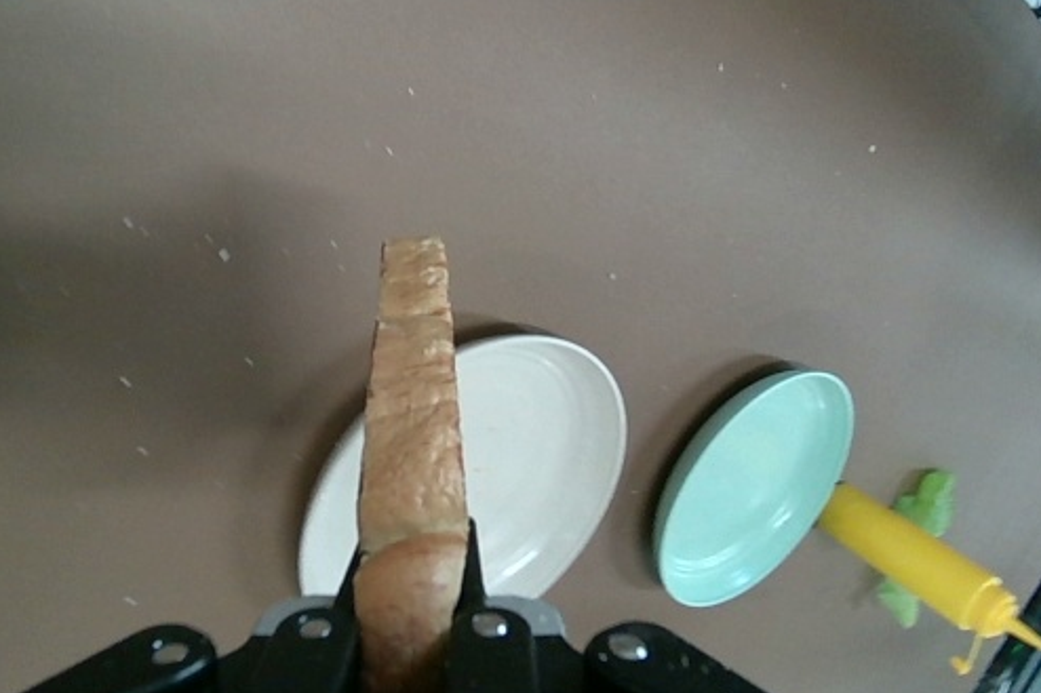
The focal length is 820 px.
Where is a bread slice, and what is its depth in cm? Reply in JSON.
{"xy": [414, 504], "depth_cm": 12.9}
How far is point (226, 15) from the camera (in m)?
0.299
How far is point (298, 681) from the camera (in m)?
0.102
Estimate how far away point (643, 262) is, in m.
0.474
